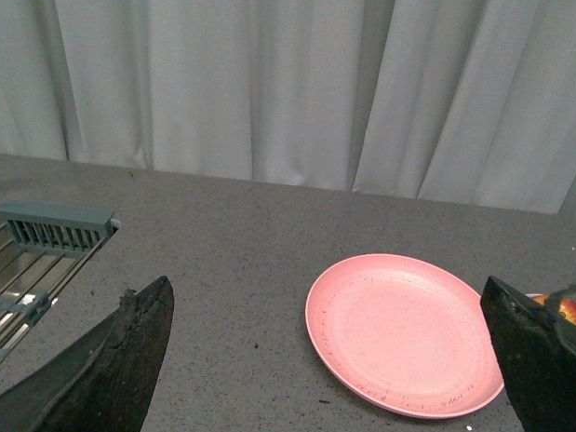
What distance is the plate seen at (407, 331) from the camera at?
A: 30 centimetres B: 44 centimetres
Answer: B
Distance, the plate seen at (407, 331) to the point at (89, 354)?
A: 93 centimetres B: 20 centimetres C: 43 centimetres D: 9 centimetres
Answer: C
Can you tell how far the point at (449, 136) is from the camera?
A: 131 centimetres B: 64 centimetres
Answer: B
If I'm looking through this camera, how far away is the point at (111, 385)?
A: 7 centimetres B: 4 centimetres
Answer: A
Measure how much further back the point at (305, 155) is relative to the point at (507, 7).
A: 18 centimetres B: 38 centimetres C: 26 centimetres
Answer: A
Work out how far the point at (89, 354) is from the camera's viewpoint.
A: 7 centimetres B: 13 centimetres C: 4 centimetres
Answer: A
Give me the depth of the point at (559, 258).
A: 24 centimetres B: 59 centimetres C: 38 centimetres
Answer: B
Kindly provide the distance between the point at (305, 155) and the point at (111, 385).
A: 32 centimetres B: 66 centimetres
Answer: B
